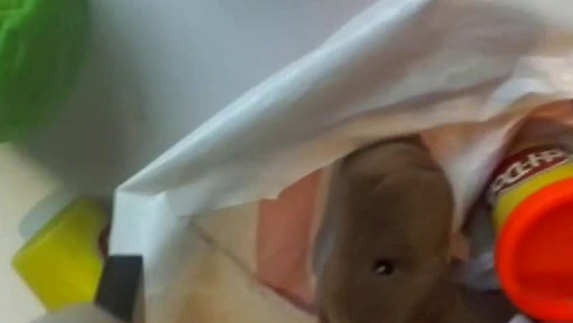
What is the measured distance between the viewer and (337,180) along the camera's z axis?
0.913 ft

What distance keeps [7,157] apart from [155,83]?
0.214 ft

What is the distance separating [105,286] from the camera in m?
0.14

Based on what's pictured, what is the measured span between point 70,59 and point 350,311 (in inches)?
4.85

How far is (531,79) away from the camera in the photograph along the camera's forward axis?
0.864ft

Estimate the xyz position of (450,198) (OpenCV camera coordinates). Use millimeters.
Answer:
(53, 12, 273)

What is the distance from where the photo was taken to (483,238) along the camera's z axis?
28.5cm

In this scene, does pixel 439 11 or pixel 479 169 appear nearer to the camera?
pixel 439 11

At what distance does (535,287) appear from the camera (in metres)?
0.27

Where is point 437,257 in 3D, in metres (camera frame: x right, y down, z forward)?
(0.049, 0.032, 0.275)

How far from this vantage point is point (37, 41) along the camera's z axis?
0.23m

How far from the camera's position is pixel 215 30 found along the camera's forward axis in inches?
11.26

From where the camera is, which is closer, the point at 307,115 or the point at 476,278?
the point at 307,115

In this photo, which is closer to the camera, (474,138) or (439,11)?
(439,11)

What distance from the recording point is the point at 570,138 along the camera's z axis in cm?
27.8

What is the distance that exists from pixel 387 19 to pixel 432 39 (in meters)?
0.02

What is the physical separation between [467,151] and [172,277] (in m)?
0.11

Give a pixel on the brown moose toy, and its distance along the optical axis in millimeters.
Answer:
(385,246), 272 millimeters
